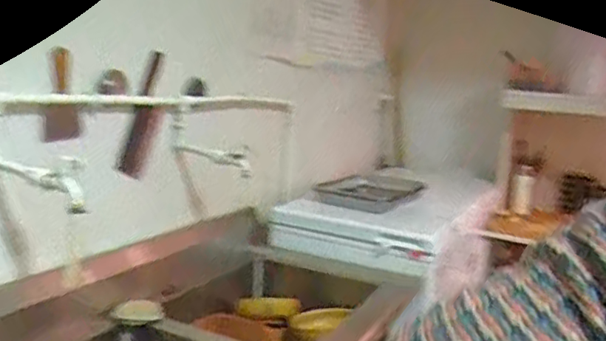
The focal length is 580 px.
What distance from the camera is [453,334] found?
0.42 meters

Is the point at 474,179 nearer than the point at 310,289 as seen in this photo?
No

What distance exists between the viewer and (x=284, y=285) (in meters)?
1.79

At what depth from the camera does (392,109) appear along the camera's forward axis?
272.7 centimetres

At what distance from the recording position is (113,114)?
133.5 centimetres

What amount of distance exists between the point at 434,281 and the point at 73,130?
1077mm

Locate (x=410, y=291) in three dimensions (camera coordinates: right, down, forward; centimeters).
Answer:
(28.0, 31.6, 150.4)

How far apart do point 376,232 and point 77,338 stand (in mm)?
893

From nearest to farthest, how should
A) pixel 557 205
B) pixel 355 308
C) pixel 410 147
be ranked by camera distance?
pixel 355 308, pixel 557 205, pixel 410 147

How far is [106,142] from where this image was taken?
1354 mm

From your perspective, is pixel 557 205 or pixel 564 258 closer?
pixel 564 258

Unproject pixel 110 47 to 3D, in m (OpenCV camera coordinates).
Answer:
(-0.420, -0.269, 1.261)

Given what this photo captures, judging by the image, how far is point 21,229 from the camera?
114.3 cm

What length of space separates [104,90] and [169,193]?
37.3 centimetres

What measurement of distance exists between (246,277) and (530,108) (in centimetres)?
122.3

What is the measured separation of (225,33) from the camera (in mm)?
1738

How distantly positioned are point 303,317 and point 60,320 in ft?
2.21

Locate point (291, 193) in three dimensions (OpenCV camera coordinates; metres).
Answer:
(-0.038, 0.074, 1.905)

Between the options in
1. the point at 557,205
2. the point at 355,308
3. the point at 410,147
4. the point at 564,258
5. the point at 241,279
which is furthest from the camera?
the point at 410,147

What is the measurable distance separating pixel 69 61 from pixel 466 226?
1.76m

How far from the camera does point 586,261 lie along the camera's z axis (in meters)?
0.40

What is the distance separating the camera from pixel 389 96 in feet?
8.80

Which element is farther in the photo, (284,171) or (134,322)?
(284,171)
